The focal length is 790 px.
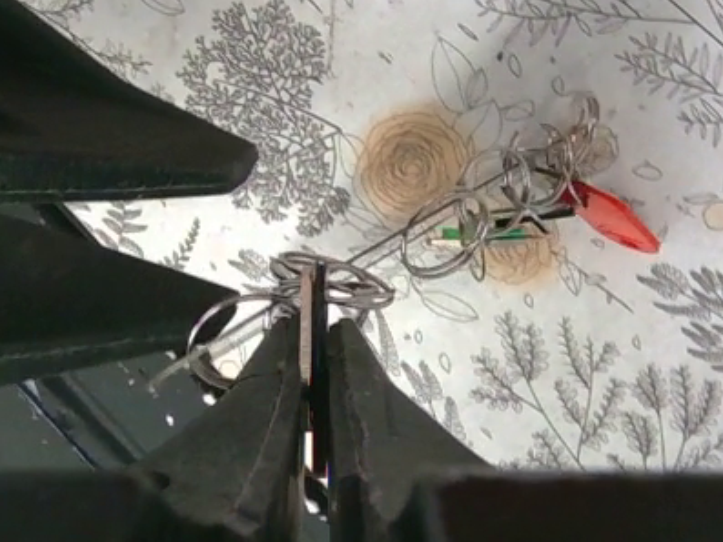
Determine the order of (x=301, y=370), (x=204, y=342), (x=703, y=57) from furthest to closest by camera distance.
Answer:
(x=703, y=57) > (x=204, y=342) > (x=301, y=370)

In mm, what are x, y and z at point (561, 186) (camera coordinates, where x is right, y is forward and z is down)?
(65, 261, -28)

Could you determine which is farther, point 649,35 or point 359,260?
point 359,260

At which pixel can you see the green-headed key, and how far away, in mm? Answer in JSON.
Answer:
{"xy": [494, 231], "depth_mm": 270}

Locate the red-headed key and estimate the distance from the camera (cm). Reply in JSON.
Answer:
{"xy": [618, 224], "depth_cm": 26.0}

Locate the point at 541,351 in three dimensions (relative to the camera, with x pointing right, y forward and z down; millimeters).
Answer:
(61, 275, 28)

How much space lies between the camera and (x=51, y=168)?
116 millimetres

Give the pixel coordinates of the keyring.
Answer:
[325,281]

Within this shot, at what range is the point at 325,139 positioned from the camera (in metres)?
0.275

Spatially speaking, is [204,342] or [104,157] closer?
[104,157]

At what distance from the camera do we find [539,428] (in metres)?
0.280

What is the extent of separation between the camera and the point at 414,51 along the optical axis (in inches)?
10.34

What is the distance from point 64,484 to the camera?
0.033 meters

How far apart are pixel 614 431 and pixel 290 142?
15.0cm

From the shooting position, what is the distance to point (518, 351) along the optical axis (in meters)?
0.276

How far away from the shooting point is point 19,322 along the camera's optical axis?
136mm

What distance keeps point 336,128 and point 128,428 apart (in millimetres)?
147

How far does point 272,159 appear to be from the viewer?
0.919 feet

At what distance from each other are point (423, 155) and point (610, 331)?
86mm

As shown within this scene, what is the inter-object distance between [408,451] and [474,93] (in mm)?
197
